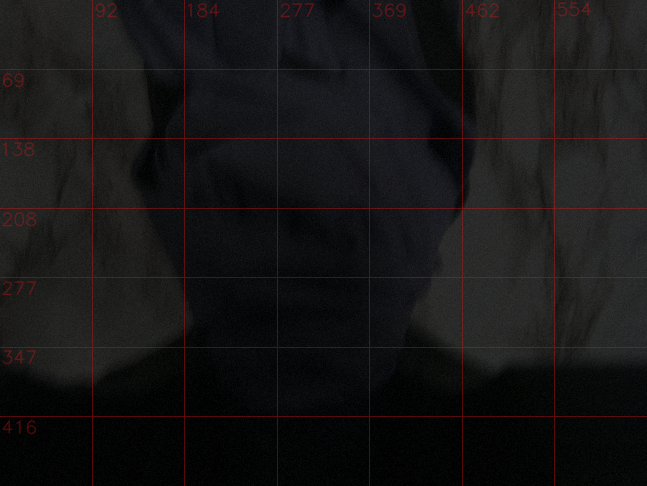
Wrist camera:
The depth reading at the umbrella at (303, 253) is 7.4cm.
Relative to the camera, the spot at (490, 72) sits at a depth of 21.3cm.
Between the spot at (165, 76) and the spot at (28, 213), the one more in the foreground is the spot at (165, 76).
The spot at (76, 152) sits 16.9cm from the camera.
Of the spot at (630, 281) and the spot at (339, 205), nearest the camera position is the spot at (339, 205).
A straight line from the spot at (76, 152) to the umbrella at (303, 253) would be 14.7cm long.
